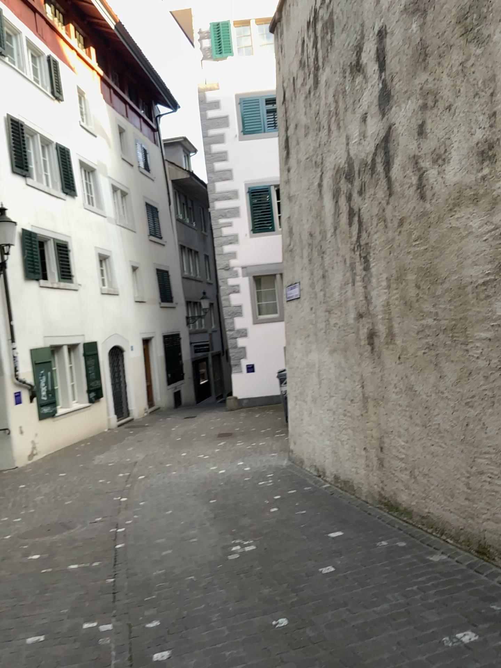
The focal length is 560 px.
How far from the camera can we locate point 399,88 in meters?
4.38

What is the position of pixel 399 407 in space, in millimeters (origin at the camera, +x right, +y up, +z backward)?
(1310, -702, -4898)

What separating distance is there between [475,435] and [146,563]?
2843mm

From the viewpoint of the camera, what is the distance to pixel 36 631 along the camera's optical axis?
11.7 ft

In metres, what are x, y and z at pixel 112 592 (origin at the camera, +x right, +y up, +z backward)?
(-1.01, -1.96, -4.13)

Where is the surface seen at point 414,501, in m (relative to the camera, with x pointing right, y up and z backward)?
(1.38, -1.45, -4.68)

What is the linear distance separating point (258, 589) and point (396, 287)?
103 inches

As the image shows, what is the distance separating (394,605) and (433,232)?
8.09 ft

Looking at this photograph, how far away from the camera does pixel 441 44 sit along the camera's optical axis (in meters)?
3.81

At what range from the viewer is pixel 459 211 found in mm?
3662

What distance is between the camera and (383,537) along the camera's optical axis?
14.5ft

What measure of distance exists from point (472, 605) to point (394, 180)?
312cm

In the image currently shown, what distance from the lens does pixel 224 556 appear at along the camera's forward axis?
461 cm

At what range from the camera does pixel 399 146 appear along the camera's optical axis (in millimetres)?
4426

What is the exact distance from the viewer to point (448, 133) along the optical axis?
3.73 meters

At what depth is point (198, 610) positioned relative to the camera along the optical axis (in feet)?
11.9

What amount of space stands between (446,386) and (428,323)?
50 cm
